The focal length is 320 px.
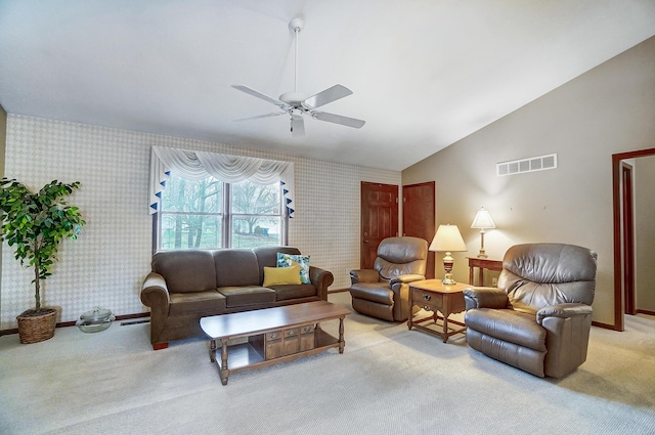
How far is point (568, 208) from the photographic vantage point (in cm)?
427

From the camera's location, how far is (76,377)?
2.60 metres

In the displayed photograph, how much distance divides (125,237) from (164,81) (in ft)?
6.89

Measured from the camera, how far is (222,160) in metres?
4.65

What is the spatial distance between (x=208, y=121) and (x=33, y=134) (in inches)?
76.0

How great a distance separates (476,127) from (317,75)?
10.3 feet

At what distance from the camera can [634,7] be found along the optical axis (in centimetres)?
321

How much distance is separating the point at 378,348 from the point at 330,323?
883mm

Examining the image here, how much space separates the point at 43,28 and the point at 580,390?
200 inches

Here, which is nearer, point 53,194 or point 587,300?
point 587,300

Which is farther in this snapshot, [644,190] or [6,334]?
[644,190]

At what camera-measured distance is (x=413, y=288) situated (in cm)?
379

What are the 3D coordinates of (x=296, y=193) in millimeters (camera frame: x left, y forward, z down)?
(541, 5488, -408)

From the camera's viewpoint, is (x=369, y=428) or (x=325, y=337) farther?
(x=325, y=337)

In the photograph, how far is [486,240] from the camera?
5.14m

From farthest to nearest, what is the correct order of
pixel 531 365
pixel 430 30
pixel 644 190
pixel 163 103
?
pixel 644 190 → pixel 163 103 → pixel 430 30 → pixel 531 365

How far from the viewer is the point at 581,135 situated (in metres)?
4.16

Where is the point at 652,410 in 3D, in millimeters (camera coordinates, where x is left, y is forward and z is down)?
(-2207, 2152, 1314)

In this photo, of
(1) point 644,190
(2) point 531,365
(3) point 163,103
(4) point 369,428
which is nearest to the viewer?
(4) point 369,428

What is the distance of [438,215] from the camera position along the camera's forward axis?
5953 mm

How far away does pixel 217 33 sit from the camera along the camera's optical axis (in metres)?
2.78

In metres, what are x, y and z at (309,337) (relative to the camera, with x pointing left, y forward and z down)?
(0.17, 2.93, 1.11)

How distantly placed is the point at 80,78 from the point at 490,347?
4.70 m
